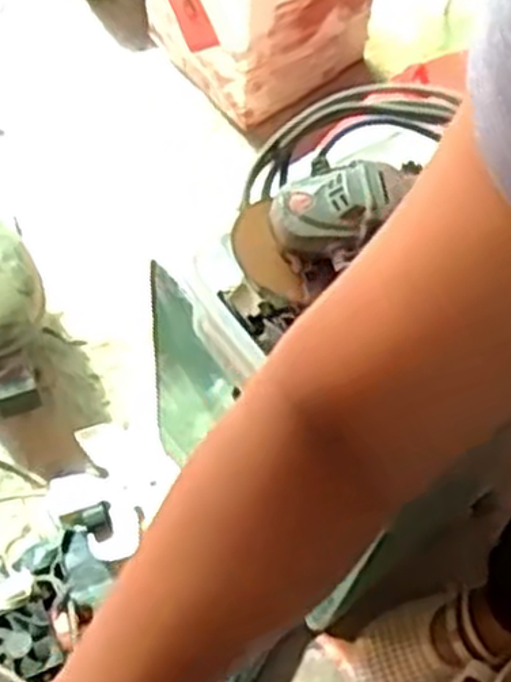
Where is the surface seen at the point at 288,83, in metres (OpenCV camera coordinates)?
(0.048, -0.382, 1.481)

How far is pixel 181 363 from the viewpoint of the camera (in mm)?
1065

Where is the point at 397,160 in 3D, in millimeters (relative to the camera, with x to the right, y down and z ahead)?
(121, -154, 861)

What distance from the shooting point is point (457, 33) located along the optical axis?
62.33 inches

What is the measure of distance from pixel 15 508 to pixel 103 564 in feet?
0.476

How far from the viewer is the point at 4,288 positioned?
116.7 cm

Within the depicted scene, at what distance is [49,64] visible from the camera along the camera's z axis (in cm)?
153.4

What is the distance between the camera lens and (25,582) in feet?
3.626

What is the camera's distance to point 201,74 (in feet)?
4.830

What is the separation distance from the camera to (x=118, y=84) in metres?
1.509

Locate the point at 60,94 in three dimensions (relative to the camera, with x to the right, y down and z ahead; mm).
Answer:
(-301, -379, 1518)

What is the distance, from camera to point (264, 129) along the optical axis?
58.49 inches

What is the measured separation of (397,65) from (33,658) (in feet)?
3.418

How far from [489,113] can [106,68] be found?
1.359 metres

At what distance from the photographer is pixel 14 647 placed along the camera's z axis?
107.2cm
